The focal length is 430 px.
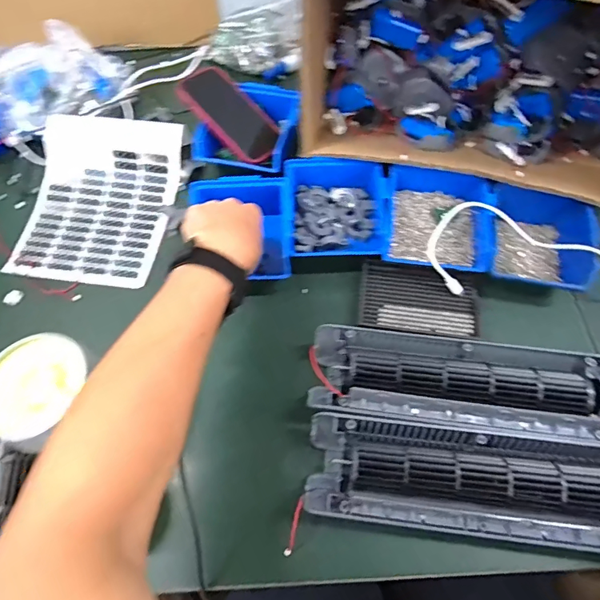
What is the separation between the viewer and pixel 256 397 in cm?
48.0

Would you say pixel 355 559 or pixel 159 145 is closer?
pixel 355 559

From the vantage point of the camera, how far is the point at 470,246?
0.517m

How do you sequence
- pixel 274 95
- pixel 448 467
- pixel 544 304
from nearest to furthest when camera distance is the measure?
pixel 448 467, pixel 544 304, pixel 274 95

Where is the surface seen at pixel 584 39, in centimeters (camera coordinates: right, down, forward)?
(35.0, -32.0, 52.5)

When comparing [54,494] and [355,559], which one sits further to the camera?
[355,559]

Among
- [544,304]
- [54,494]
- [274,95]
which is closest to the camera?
[54,494]

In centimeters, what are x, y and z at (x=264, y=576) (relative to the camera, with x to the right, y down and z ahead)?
(-3.2, 25.5, 39.4)

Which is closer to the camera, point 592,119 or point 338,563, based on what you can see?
point 338,563

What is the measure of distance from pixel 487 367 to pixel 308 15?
393 mm

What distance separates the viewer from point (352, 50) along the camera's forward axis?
0.552 m

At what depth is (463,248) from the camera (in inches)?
20.39

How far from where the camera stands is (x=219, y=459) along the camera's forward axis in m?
0.445

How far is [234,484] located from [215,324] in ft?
0.628

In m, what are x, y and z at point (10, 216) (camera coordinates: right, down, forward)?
(-0.407, -0.117, 0.599)

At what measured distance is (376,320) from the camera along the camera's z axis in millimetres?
492

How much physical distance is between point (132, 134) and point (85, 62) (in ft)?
0.467

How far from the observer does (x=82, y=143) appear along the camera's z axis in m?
0.607

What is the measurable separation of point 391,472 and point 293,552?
122 millimetres

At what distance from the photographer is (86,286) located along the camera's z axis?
21.29 inches

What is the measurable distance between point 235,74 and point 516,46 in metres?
0.430

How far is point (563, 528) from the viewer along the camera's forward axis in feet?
1.167

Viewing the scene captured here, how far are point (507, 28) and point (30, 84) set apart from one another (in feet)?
2.156
